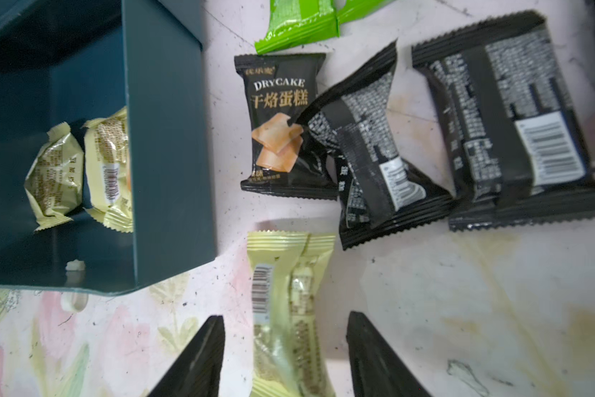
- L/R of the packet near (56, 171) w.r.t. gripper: Left.
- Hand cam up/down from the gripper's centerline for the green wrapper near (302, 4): Up.
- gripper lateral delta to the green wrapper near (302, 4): 0.9 centimeters to the right.
